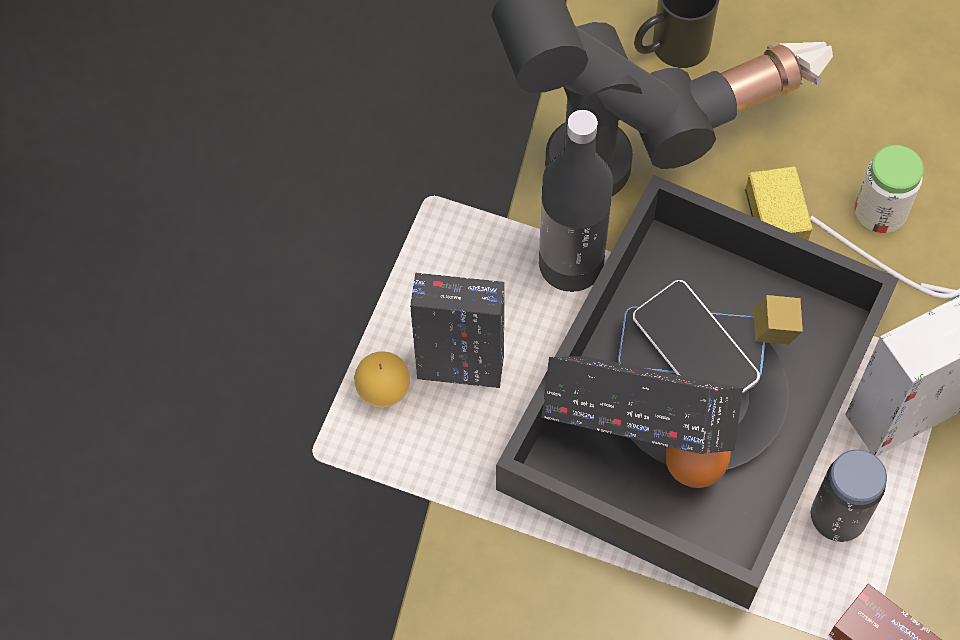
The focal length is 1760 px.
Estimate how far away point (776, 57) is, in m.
2.01
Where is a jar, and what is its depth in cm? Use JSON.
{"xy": [889, 188], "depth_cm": 198.4}
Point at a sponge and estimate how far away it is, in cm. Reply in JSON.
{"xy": [779, 200], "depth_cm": 204.7}
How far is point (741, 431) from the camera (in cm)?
194.9
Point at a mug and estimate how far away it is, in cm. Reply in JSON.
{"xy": [680, 33], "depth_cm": 211.6}
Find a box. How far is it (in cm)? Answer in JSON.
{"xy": [642, 404], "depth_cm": 182.0}
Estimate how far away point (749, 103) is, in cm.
201.4
